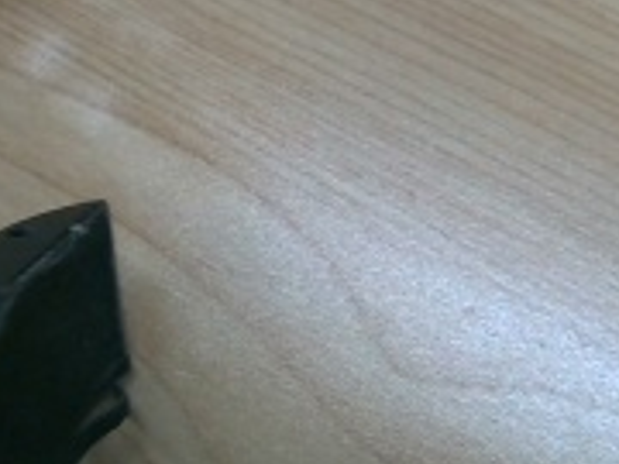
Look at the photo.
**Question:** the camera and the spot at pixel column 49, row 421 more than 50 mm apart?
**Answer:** yes

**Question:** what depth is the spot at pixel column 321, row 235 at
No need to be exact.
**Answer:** 11 cm

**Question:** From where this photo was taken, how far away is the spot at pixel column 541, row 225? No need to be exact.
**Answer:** 10 cm

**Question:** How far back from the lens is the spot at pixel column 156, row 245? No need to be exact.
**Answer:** 11 cm

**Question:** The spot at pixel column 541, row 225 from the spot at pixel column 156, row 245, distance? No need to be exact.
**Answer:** 5 cm

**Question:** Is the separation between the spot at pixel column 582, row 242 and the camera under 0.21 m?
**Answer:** yes

